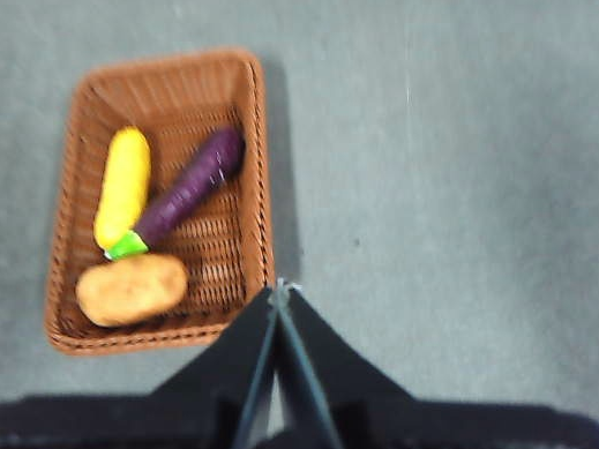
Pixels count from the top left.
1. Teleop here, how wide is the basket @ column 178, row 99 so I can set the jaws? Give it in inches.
roughly 7.4 inches
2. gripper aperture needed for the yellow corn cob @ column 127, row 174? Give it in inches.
Around 1.6 inches across.
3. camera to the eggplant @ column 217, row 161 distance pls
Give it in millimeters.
Maybe 486 millimeters.
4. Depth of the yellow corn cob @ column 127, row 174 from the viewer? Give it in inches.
I'd estimate 19.3 inches.
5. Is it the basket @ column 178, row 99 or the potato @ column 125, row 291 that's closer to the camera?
Pretty sure it's the potato.
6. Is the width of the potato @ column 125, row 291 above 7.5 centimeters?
nope
